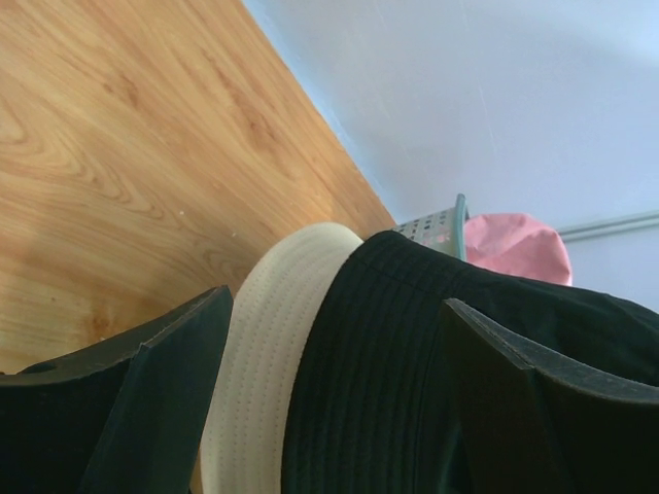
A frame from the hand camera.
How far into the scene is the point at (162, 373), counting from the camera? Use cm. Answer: 9.2 centimetres.
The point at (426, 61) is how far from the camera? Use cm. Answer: 57.8 centimetres.
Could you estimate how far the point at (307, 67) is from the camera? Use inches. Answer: 23.2 inches.
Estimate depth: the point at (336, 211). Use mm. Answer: 617 millimetres.
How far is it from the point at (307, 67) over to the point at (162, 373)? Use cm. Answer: 58.1 centimetres.
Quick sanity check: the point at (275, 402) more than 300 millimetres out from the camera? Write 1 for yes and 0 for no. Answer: 0
